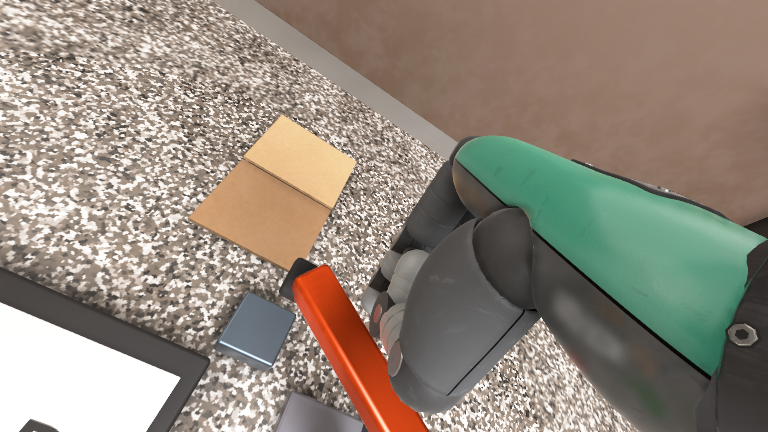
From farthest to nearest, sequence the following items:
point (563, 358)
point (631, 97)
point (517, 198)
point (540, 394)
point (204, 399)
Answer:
point (631, 97), point (563, 358), point (540, 394), point (204, 399), point (517, 198)

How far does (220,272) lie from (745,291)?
13.52 inches

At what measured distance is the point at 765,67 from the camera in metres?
0.509

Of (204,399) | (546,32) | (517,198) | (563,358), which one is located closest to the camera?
(517,198)

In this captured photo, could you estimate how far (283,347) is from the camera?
0.312m

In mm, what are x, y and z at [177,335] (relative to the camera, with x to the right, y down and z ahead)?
(-170, 99, 276)

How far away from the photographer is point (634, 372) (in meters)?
0.062

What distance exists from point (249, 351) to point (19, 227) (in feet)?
0.666

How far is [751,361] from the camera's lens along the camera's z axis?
0.157ft

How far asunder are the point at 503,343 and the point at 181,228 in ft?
1.057

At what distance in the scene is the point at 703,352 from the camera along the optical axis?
0.054 meters

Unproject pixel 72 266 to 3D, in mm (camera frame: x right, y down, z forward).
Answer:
(-247, 40, 265)

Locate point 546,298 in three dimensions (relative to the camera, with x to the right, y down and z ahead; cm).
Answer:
(3.9, 2.0, 8.0)

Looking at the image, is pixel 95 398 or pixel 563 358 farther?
pixel 563 358

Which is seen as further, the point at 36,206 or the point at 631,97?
the point at 631,97

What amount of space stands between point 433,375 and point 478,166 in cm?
7.5

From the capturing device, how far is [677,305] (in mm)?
58

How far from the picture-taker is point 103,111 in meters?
0.345

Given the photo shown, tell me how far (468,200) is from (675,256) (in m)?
0.072

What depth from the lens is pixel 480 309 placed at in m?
0.094

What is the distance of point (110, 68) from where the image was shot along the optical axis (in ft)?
1.231

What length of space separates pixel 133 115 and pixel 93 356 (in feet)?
0.830

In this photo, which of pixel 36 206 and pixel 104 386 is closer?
pixel 104 386
